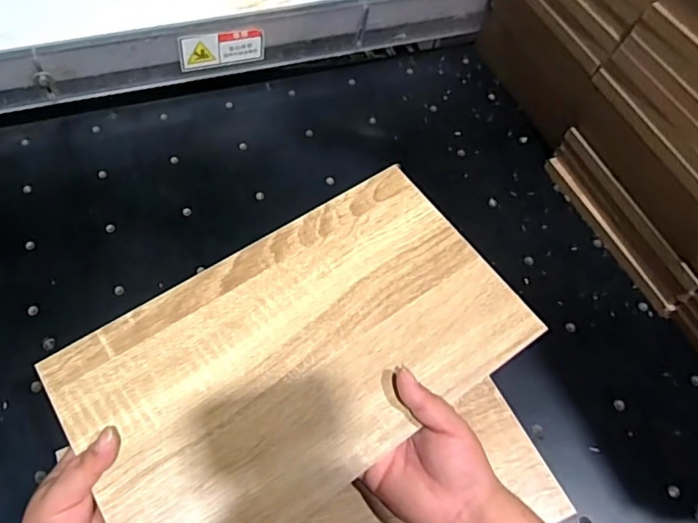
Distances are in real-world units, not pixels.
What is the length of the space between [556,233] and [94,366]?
48.4 cm

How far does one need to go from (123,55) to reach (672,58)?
52.3 centimetres

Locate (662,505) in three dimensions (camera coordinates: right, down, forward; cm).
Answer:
(24.7, 19.5, 49.9)

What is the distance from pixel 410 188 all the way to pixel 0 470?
43.6 centimetres

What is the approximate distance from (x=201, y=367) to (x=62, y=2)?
1.469ft

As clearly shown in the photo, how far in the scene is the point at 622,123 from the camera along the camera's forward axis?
0.552 metres

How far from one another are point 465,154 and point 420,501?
1.305ft

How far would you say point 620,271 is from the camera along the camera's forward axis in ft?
1.983

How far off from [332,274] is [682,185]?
0.313 m

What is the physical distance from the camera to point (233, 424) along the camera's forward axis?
0.398 meters

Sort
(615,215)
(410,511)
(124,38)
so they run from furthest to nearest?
1. (615,215)
2. (124,38)
3. (410,511)

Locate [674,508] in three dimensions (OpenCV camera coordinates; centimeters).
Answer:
(25.6, 19.7, 50.0)

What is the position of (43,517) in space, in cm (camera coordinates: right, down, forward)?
(-20.4, 17.0, 33.9)

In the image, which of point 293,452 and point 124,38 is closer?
point 293,452

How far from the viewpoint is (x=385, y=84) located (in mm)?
694

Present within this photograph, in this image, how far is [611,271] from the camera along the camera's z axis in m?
0.604

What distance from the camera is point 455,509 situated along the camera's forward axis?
0.409 m

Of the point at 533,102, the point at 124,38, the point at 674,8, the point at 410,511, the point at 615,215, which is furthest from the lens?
the point at 533,102

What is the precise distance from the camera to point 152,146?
1.939 ft

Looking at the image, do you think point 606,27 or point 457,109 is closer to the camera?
point 606,27

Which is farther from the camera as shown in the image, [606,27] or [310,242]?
[606,27]

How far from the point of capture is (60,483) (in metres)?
0.345

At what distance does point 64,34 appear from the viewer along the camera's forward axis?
51.5 cm
